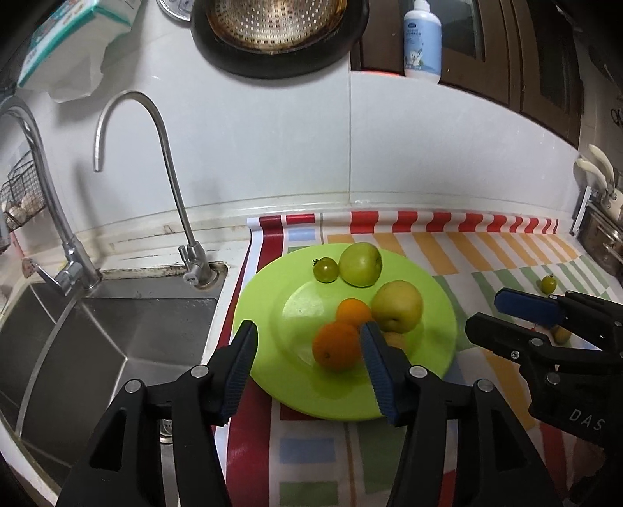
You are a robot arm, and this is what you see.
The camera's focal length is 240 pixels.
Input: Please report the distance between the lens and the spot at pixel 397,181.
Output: 341 millimeters
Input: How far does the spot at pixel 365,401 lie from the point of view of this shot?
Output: 155 millimeters
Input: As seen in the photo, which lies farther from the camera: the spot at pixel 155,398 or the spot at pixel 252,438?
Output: the spot at pixel 252,438
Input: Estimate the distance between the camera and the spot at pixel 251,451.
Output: 135 millimeters
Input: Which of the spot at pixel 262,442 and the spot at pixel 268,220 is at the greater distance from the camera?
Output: the spot at pixel 268,220
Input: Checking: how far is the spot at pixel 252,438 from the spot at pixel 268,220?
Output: 282 millimeters
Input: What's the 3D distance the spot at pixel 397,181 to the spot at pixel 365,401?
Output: 314 millimeters
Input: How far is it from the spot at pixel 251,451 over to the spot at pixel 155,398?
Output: 117 millimeters
